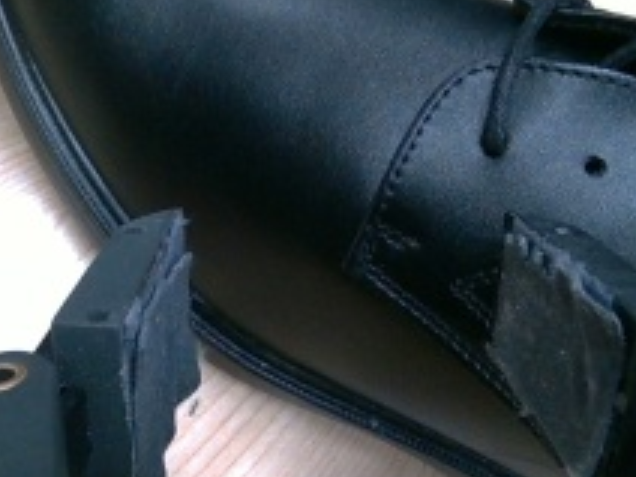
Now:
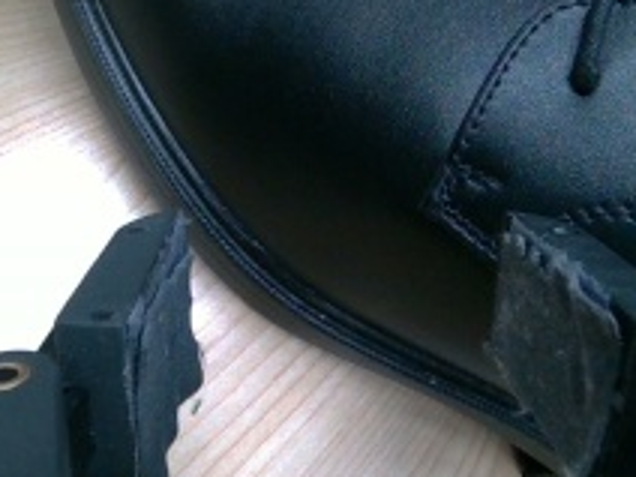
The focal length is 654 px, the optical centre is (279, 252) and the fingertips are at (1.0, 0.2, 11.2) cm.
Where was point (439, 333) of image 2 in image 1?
[374, 381]
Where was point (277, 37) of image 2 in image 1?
[204, 98]
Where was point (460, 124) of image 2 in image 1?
[379, 185]
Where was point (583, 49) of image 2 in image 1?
[491, 114]
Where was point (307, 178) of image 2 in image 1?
[240, 233]
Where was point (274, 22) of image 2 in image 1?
[201, 84]
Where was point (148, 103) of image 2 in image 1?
[85, 160]
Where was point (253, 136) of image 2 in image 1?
[188, 191]
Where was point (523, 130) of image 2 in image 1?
[438, 192]
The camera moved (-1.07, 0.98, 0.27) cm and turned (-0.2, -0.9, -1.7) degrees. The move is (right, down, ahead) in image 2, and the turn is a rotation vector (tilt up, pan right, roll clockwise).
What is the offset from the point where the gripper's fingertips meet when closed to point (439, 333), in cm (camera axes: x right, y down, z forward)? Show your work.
Match in image 1: (374, 381)
Lens distortion: small
Corrected for the turn = (374, 381) rotated by (0.2, 0.9, 1.7) degrees = (381, 382)
Disparity in x = 381 - 439 = -58 px
Pixels from centre = 381 - 279 = 102 px
Depth = (focal length * move right - pixels from centre * move ahead) / disparity = (654 * (-1.07) - 102 * 0.27) / (-58) = (-699.78 - 27.54) / (-58) = -727.32 / (-58) = 12.5 cm
Right of the camera = (x - centre x) * depth / focal length = (439 - 279) * 12.5 / 654 = 3.1 cm
Down from the camera = (y - centre y) * depth / focal length = (333 - 252) * 12.5 / 654 = 1.5 cm
From the fingertips = (right, down, depth) - fingertips = (3.1, 1.5, 12.5) - (1.0, 0.2, 11.2) = (2.1, 1.3, 1.3) cm
If I closed now, would that point be between the fingertips? maybe
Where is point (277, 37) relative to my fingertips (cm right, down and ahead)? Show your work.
Match in image 1: (204, 98)
Lens distortion: small
Corrected for the turn = (204, 98) rotated by (0.2, 0.9, 1.7) degrees = (219, 94)
Disparity in x = 219 - 277 = -58 px
Pixels from centre = 219 - 279 = -60 px
Depth = (focal length * move right - pixels from centre * move ahead) / disparity = (654 * (-1.07) - (-60) * 0.27) / (-58) = (-699.78 - (-16.2)) / (-58) = -683.58 / (-58) = 11.8 cm
Right of the camera = (x - centre x) * depth / focal length = (277 - 279) * 11.8 / 654 = 0.0 cm
Down from the camera = (y - centre y) * depth / focal length = (37 - 252) * 11.8 / 654 = -3.9 cm
From the fingertips = (right, down, depth) - fingertips = (0.0, -3.9, 11.8) - (1.0, 0.2, 11.2) = (-1.0, -4.1, 0.6) cm
If I closed now, would that point be between the fingertips? no
